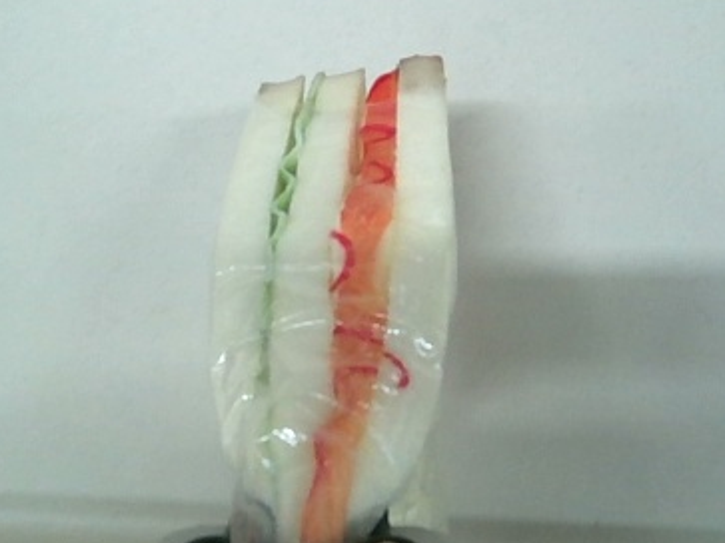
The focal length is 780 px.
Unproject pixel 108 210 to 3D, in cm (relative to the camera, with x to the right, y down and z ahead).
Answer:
(-8.2, -2.0, 25.1)

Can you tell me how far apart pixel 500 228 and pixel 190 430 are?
4.81 inches

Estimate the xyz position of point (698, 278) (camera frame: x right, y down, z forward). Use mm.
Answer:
(103, 2, 236)

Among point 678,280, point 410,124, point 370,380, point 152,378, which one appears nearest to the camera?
point 370,380

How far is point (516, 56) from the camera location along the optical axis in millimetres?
229

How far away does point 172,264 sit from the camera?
0.252 m

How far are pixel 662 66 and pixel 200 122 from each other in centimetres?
14.2

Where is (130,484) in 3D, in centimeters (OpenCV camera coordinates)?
(-7.9, 7.2, 26.8)

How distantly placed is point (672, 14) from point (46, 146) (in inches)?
7.78

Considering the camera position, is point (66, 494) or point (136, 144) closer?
point (136, 144)

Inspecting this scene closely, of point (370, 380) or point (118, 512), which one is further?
point (118, 512)

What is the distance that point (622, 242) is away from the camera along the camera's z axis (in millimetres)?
236

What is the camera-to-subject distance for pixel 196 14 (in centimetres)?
23.7

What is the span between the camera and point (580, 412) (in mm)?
247

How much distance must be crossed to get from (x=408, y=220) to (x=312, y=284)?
2.1cm

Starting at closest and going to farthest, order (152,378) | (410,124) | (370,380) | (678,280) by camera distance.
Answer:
(370,380), (410,124), (678,280), (152,378)

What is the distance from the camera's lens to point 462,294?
0.244 metres

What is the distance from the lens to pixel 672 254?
23.5cm

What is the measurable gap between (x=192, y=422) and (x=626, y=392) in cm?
14.2

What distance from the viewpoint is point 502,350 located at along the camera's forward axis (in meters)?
0.246

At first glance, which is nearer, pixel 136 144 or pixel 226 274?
pixel 226 274

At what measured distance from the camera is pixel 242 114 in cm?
24.1
